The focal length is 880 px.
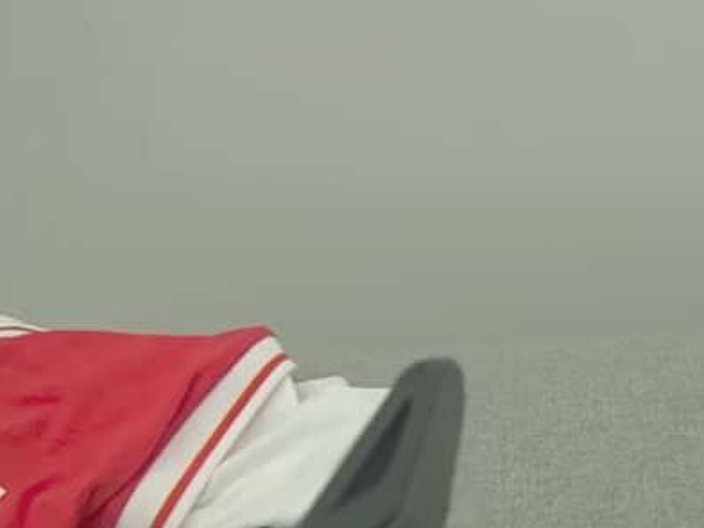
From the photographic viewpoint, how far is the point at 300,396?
0.387 meters

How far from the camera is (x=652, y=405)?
348 millimetres

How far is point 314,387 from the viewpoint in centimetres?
39.1

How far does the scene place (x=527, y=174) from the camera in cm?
69.6

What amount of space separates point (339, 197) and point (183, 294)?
160 millimetres

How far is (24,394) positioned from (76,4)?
43.8 cm

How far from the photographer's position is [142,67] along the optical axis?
0.733m

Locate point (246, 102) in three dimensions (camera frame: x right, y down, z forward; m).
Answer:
(-0.073, -0.120, 0.726)

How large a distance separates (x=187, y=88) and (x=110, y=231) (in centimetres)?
13.9

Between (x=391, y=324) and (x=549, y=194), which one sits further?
(x=391, y=324)

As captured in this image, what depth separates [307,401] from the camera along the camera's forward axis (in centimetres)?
34.9

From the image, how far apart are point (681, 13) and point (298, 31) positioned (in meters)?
0.280

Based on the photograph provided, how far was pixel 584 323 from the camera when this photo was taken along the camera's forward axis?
0.730 meters

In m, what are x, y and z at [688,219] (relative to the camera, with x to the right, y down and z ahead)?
(0.265, -0.039, 0.677)

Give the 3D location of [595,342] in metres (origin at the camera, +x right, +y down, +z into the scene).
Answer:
(0.115, 0.038, 0.419)

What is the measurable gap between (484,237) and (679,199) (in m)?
0.163

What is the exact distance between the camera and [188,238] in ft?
2.563

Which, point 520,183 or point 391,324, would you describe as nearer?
point 520,183

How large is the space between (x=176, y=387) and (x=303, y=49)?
40.7 cm

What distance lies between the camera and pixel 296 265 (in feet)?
2.527
